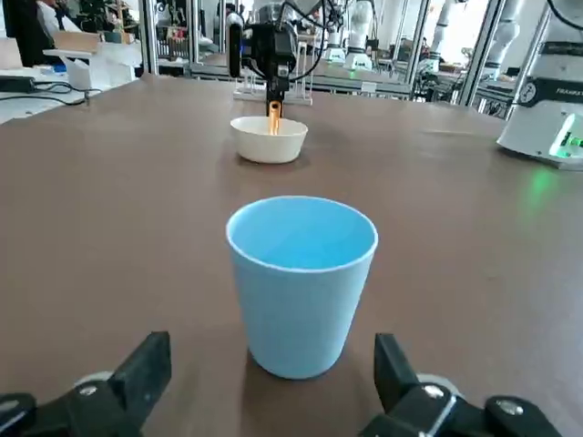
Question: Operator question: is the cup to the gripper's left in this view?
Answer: No

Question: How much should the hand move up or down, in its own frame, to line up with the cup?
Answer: 0.7 in up

